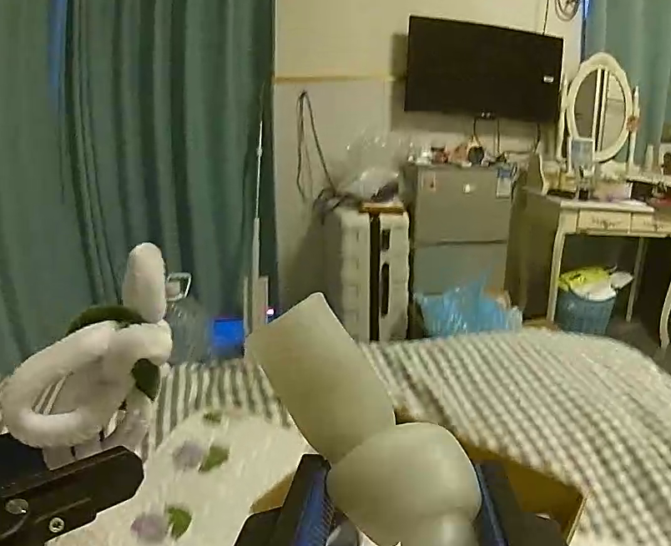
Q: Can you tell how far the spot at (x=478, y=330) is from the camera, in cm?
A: ~165.1 centimetres
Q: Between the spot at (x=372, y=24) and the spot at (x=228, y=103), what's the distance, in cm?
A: ~70.1 centimetres
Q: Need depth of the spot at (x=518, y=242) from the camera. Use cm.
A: ~211.5 centimetres
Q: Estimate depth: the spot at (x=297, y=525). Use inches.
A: ~3.3 inches
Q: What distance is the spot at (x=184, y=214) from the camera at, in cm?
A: ~222.9 centimetres
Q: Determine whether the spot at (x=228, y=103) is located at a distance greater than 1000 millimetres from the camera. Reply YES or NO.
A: YES
